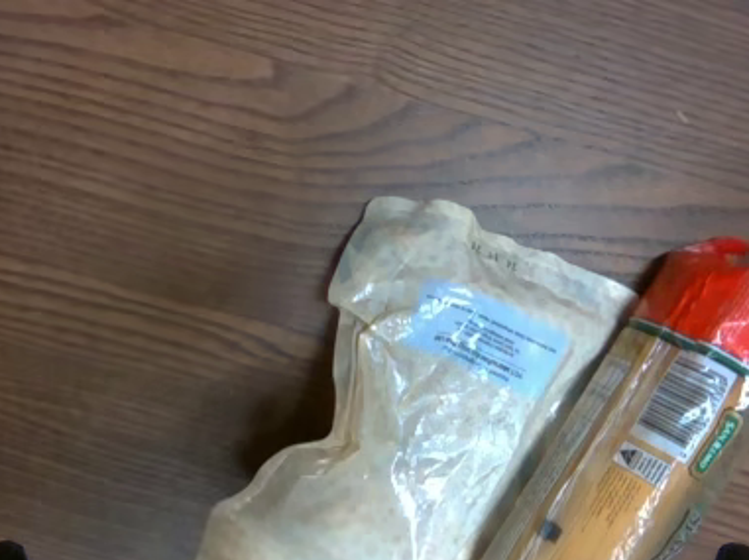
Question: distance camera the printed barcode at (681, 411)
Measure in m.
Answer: About 0.271 m

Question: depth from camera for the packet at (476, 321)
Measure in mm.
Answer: About 285 mm

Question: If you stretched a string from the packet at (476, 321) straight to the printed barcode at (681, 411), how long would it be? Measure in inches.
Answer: About 3.7 in

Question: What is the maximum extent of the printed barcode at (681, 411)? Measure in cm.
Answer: About 4.2 cm

